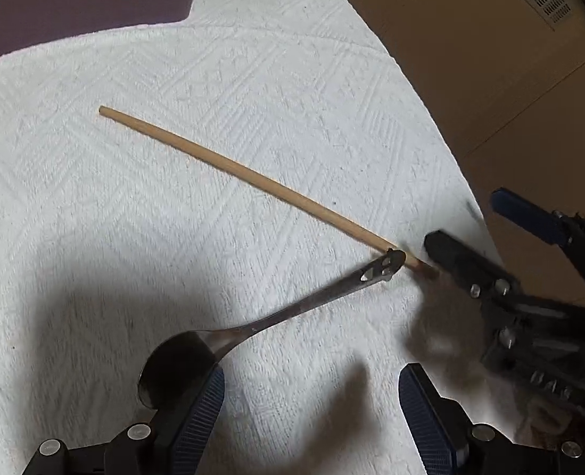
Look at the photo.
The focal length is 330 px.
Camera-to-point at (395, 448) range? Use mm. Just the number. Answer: 128
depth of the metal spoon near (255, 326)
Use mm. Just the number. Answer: 132
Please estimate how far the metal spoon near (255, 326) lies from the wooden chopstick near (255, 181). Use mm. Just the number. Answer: 72
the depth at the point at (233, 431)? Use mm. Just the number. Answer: 111
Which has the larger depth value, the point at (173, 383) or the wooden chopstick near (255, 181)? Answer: wooden chopstick near (255, 181)
